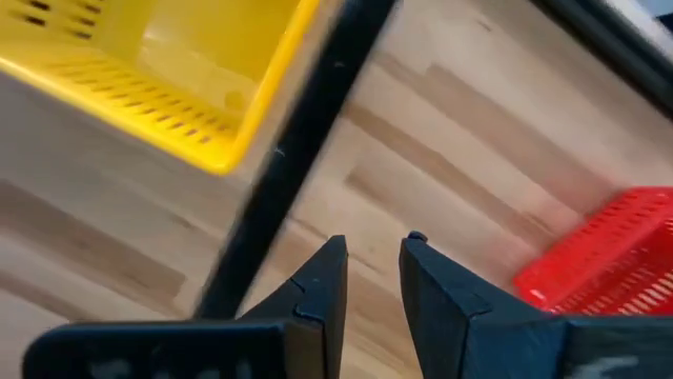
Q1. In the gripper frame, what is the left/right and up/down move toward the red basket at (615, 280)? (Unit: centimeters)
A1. right: 23.1 / down: 12.6

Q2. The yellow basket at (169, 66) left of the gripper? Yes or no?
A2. Yes.

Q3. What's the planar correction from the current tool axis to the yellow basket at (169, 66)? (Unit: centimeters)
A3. left: 13.5 / up: 5.3

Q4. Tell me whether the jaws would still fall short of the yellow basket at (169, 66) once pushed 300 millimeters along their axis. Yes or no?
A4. No.

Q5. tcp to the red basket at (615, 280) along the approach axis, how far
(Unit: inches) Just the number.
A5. 6.2

